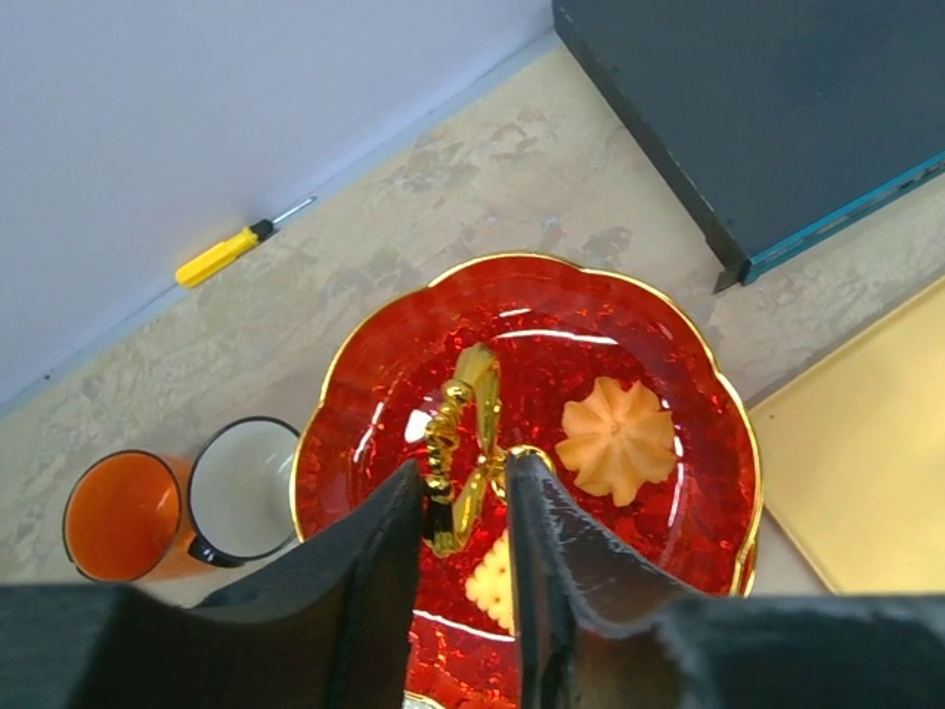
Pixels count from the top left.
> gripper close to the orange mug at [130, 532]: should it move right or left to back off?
right
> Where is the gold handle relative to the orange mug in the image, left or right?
right
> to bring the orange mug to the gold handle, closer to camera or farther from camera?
closer
